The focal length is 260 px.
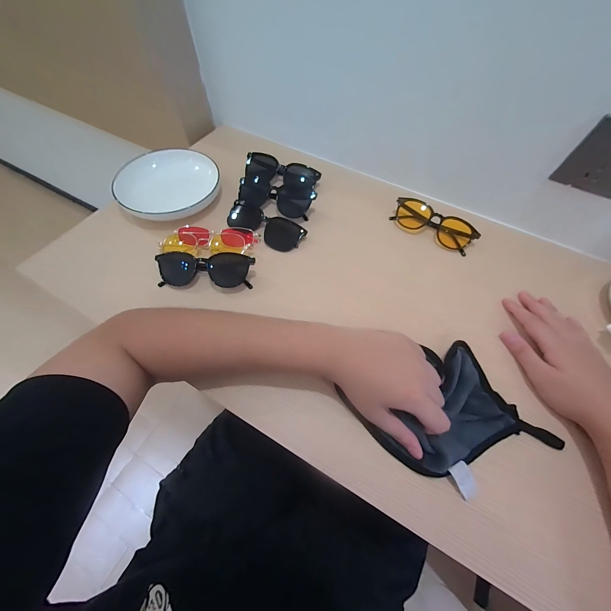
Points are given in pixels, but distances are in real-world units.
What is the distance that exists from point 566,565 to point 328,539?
302 millimetres

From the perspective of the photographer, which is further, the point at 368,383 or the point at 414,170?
the point at 414,170

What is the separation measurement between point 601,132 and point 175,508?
2.673 ft

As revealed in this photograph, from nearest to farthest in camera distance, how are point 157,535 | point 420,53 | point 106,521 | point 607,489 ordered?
point 607,489
point 157,535
point 420,53
point 106,521

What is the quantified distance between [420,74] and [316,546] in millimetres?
882

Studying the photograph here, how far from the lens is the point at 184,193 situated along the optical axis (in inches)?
19.00

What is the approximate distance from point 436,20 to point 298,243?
1.606ft

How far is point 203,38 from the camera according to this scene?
0.47m

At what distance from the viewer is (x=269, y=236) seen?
0.42 meters

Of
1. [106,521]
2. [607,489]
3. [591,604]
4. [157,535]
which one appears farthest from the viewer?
[106,521]

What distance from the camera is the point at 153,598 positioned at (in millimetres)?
204

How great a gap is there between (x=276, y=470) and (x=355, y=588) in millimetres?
195

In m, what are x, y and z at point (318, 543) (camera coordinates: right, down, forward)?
(0.021, 0.382, 0.413)

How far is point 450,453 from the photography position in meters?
0.27

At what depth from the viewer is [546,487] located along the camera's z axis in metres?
0.28

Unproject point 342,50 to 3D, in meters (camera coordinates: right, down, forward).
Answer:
(0.072, -0.500, 0.504)

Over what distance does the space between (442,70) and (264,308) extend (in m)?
0.59

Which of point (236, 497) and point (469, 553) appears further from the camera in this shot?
point (236, 497)

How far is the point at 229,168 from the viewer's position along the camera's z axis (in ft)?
1.91

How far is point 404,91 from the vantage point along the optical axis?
1.760 feet

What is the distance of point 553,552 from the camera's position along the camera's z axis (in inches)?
9.85

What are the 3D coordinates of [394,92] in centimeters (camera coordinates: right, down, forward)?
(18.6, -44.7, 54.0)

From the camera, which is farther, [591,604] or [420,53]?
[420,53]
